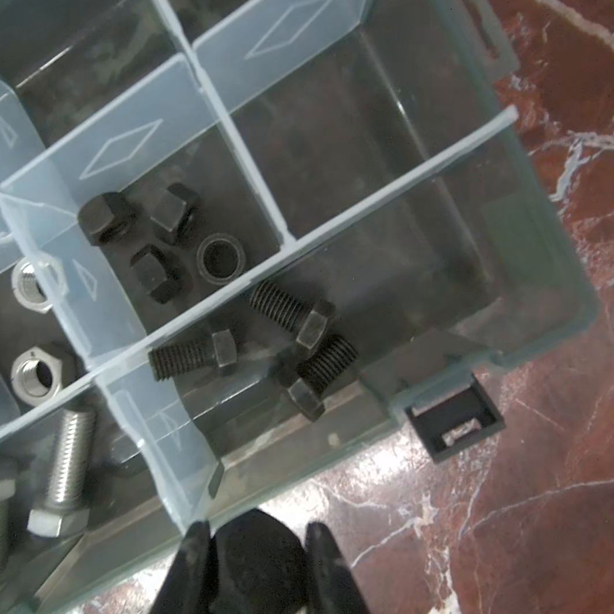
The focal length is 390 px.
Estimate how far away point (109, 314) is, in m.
0.15
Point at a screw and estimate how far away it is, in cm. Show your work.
Position in the image: (181, 357)
Endpoints: (153, 371), (235, 349)
Apparent size = √((235 - 153)² + (371 - 349)²) = 85 px
Physical size ≈ 3.4 cm
Depth = focal length × physical size / apparent size = 390 × 3.4 / 85 = 15.6 cm
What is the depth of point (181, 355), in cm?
15.6
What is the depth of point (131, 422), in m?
0.13
